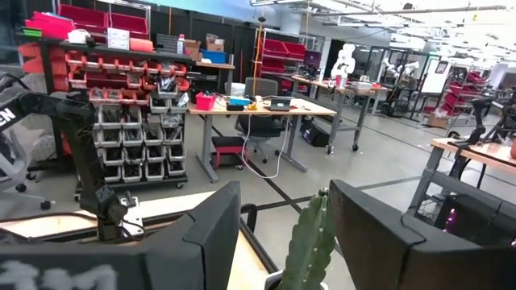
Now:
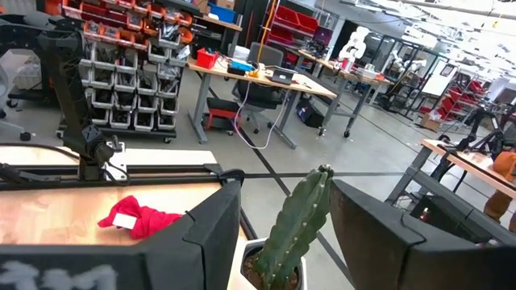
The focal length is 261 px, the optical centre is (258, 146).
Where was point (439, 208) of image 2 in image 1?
[465, 206]
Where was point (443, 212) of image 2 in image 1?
[471, 210]
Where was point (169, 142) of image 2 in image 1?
[182, 187]
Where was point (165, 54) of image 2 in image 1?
[166, 104]
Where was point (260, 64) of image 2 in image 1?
[256, 97]
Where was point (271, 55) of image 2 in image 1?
[266, 86]
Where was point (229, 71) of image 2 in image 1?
[228, 108]
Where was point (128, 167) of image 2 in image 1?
[144, 220]
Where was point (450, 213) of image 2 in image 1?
[478, 210]
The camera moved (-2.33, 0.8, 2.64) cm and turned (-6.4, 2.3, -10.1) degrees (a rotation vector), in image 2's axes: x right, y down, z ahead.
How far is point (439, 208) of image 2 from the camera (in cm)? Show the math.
Same point in image 1: (465, 206)
Lens distortion: small
With the camera's turn undone = (465, 206) rotated by (6.4, -2.3, 10.1) degrees = (433, 207)
Disparity in x = 433 - 439 = -6 px, too small to triangulate
Estimated depth ~ 204.0 cm
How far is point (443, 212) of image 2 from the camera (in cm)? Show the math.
Same point in image 1: (471, 210)
Lens distortion: small
With the camera's turn undone = (471, 210) rotated by (6.4, -2.3, 10.1) degrees = (438, 212)
Disparity in x = 438 - 443 = -5 px, too small to triangulate
Estimated depth ~ 200.3 cm
